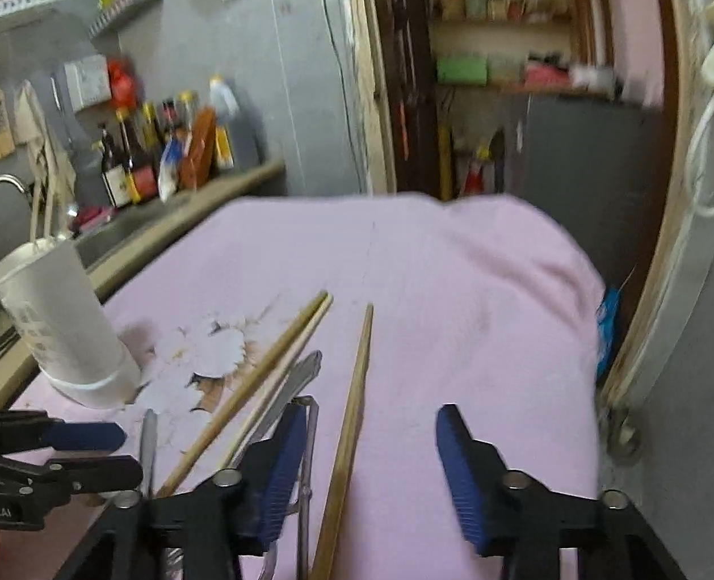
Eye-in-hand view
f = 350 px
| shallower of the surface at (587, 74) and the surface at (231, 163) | the surface at (231, 163) |
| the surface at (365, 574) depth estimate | 11 centimeters |
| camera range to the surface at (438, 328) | 23 centimeters |
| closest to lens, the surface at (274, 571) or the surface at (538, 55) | the surface at (274, 571) |
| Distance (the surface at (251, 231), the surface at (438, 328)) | 28 centimeters |
